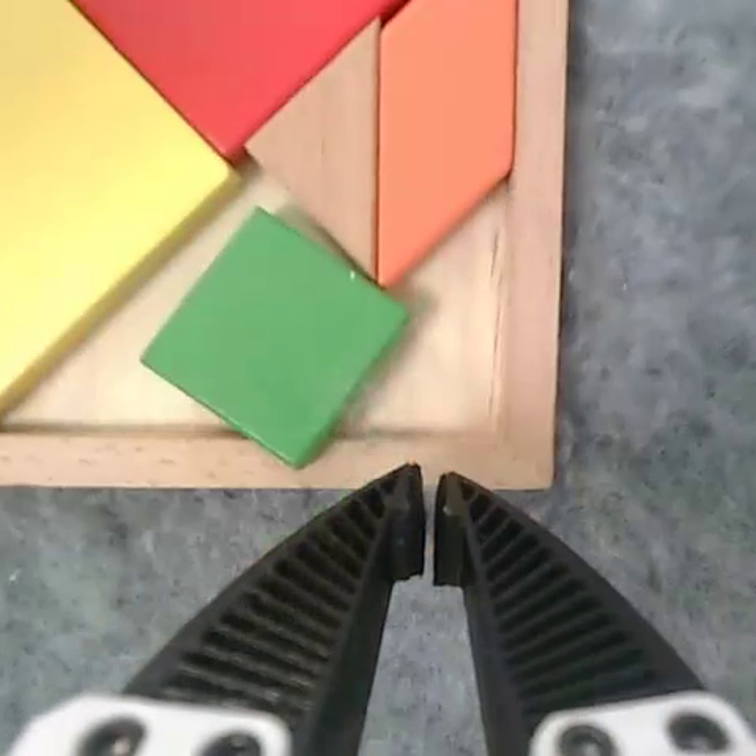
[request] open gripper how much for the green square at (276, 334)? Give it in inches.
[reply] 1.4 inches.
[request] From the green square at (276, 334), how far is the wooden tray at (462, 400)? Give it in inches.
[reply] 1.5 inches.
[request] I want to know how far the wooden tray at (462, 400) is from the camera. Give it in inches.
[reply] 5.8 inches.
